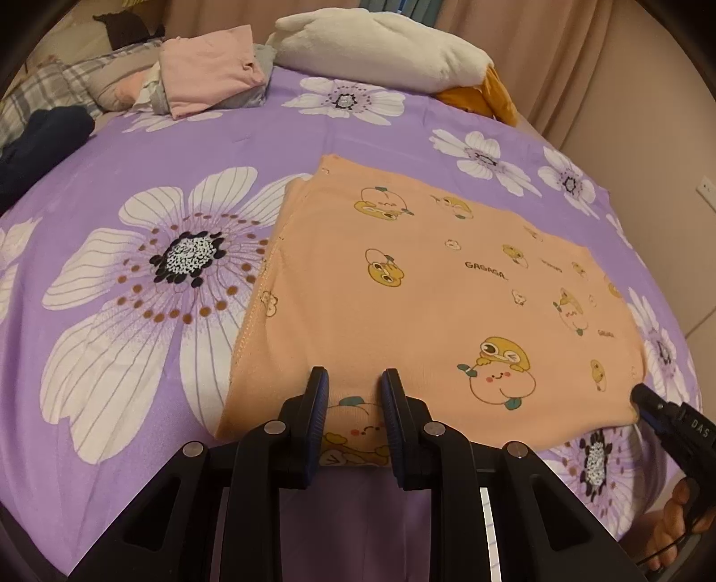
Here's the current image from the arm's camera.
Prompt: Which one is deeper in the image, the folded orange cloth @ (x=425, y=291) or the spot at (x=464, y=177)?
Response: The spot at (x=464, y=177)

